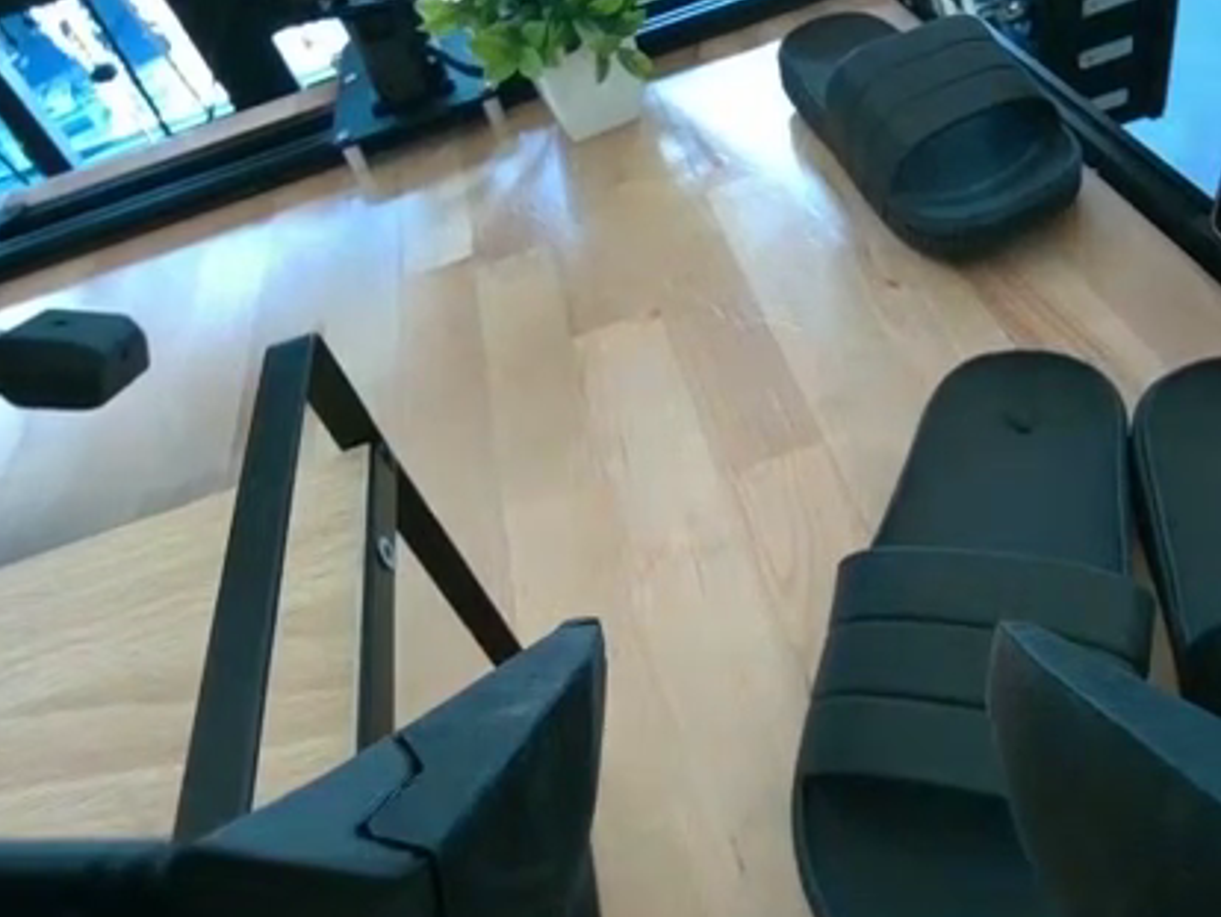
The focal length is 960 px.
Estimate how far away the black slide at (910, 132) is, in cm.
47.3
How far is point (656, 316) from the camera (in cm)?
47.2
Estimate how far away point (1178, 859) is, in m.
0.069
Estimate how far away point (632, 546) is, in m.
0.375
